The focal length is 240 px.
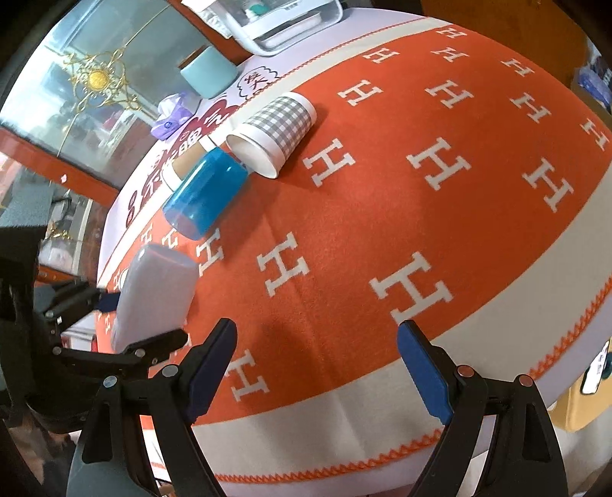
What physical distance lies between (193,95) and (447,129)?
0.643m

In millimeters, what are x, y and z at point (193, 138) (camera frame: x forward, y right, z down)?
(403, -263, -267)

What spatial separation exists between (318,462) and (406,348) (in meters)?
0.149

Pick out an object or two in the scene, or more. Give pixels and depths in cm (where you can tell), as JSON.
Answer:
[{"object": "cloth", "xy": [382, 215], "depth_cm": 18.9}, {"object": "teal mug", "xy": [209, 70]}, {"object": "brown paper cup", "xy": [183, 163], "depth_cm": 25.7}, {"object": "checked paper cup", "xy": [273, 133], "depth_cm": 20.0}, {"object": "blue cup", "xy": [205, 193], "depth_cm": 23.5}]

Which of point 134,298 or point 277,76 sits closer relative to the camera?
point 134,298

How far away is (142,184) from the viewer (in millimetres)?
481

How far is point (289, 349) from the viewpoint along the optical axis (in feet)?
0.631

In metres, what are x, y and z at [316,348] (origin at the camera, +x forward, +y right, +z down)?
(0.183, 0.001, 0.070)

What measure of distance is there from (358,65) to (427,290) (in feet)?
1.095

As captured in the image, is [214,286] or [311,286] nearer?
[311,286]

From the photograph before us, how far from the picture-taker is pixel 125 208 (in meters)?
0.506

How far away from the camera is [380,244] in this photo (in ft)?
0.602

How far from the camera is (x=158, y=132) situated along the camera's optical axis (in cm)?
46.1

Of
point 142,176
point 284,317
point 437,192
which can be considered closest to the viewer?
point 437,192

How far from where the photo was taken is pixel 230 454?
18.6cm

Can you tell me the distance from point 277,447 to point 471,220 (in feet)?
0.869

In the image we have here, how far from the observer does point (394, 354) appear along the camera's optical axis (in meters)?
0.157

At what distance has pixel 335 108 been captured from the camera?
0.247 metres
